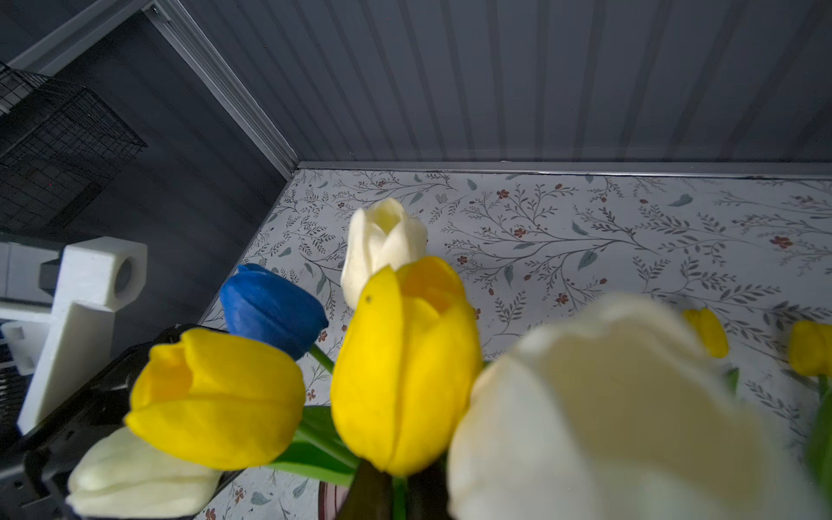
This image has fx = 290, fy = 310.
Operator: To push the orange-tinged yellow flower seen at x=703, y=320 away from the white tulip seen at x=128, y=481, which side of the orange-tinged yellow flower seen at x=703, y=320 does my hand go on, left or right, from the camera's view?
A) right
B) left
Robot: B
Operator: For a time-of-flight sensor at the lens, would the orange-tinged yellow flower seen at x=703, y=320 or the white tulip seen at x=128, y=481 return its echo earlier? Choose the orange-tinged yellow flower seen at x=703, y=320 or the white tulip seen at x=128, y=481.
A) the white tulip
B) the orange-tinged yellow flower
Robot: A
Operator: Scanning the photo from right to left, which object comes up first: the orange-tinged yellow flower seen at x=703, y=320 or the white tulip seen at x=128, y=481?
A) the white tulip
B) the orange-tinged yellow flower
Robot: B
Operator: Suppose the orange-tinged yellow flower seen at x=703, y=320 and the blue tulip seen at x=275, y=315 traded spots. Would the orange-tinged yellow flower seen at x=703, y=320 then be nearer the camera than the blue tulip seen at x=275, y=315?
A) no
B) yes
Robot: B
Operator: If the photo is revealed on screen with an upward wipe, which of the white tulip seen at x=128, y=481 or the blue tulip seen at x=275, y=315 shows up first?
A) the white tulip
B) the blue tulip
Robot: A
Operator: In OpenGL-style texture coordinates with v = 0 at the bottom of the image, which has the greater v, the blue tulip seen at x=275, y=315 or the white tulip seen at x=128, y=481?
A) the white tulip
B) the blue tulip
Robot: B
